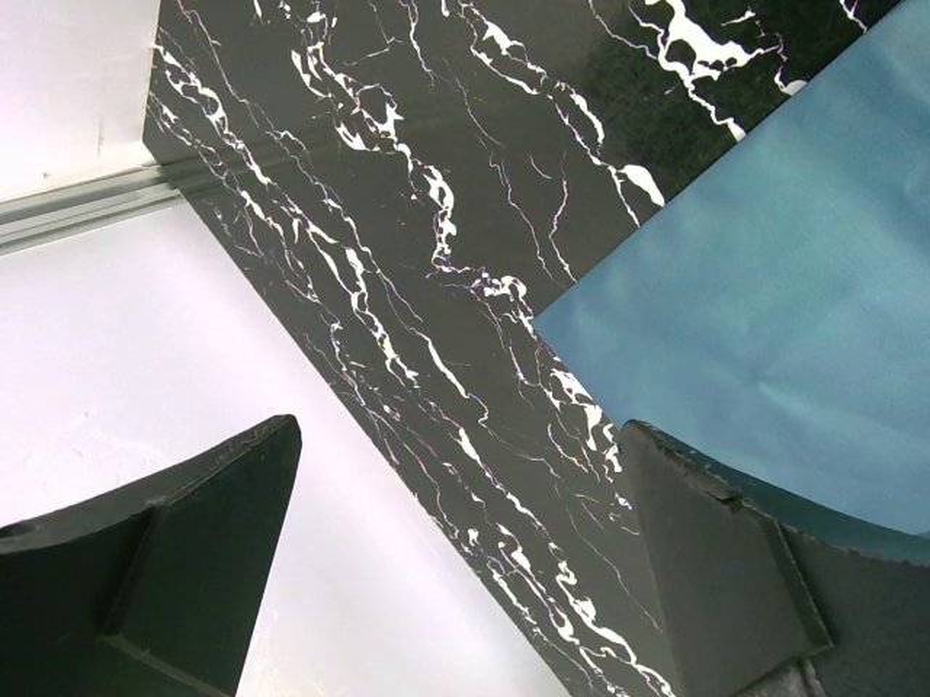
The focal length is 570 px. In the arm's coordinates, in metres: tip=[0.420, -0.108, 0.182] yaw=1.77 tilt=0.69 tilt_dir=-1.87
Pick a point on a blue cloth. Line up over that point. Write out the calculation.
Blue cloth: at (757, 323)
Where the gripper would land: (674, 242)
Error right in the image ≈ 0.044 m
Error up in the image ≈ -0.028 m
Image right, in the arm's axes = (cos(yaw), sin(yaw)) = (cos(1.77), sin(1.77)) = (-0.198, 0.980)
Image up, in the arm's axes = (-sin(yaw), cos(yaw)) = (-0.980, -0.198)
Move = error right * image right + error up * image up = 0.044 * (-0.198, 0.980) + (-0.028) * (-0.980, -0.198) = (0.019, 0.049) m
Target = tip + move = (0.420, -0.108) + (0.019, 0.049) = (0.439, -0.059) m
Distance to move = sqrt(0.019^2 + 0.049^2) = 0.053 m
Lined up to begin with (within 0.02 m)? 0.053 >= 0.02, so no
